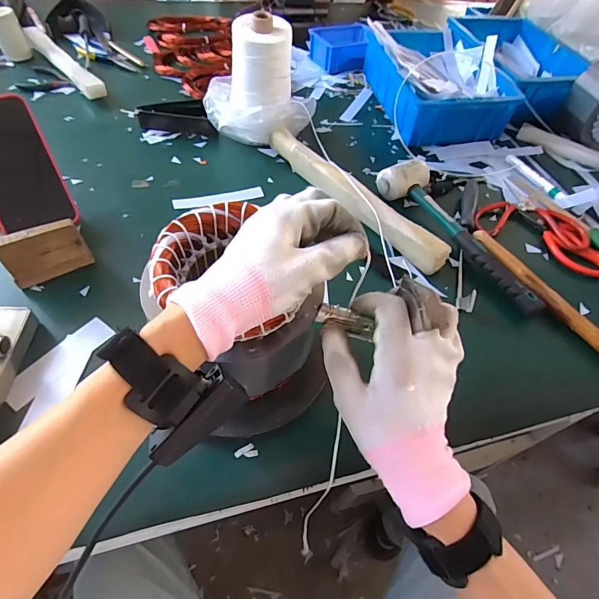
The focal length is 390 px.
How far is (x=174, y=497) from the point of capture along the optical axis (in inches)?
13.08

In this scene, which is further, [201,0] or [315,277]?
[201,0]

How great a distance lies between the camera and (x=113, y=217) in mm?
525

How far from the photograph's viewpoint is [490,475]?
45.04 inches

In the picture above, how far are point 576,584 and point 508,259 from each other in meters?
1.057

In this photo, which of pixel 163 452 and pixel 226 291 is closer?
pixel 226 291

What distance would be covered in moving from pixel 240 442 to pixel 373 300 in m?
0.196

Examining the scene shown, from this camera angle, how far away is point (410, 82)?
0.626 meters

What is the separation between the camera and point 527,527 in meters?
1.085

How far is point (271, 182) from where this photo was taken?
59.5 centimetres

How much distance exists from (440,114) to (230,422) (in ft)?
1.863

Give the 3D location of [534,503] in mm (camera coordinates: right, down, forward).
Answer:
(647, 562, 1084)

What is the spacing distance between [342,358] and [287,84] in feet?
1.612

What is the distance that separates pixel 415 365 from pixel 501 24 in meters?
0.914

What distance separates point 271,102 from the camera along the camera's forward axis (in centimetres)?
58.8

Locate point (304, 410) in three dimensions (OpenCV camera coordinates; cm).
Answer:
(0.5, 10.9, 38.7)

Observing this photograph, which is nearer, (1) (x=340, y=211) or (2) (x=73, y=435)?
(2) (x=73, y=435)

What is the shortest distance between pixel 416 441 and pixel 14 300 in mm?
437

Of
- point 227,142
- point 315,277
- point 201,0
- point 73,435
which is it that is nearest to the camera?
point 73,435

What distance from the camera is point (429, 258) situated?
0.494 m

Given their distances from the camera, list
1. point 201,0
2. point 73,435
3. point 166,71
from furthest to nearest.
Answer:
point 201,0 > point 166,71 > point 73,435

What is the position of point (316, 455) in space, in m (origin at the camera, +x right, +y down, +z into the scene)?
(0.016, 0.149, 0.376)

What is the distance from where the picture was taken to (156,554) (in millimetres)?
490
